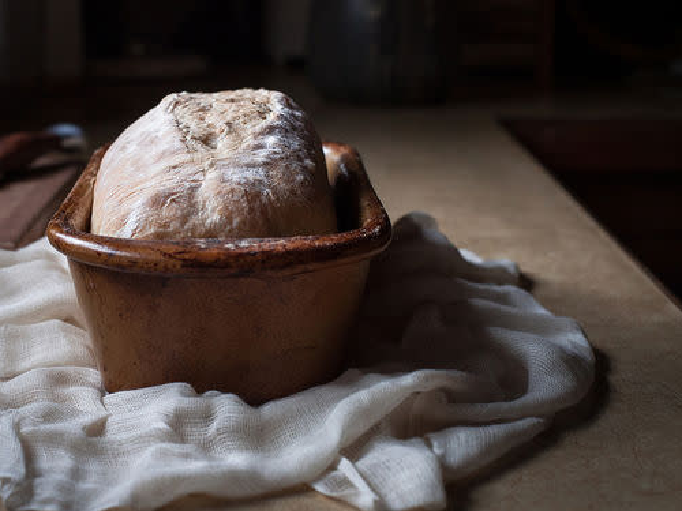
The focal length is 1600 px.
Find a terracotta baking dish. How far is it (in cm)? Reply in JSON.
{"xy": [224, 296], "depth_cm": 67.4}
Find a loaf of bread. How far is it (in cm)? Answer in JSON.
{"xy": [216, 171], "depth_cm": 70.8}
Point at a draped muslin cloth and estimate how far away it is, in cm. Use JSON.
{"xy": [179, 436], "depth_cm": 67.9}
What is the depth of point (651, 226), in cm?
139.5
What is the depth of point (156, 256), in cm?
66.5
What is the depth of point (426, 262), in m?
0.829
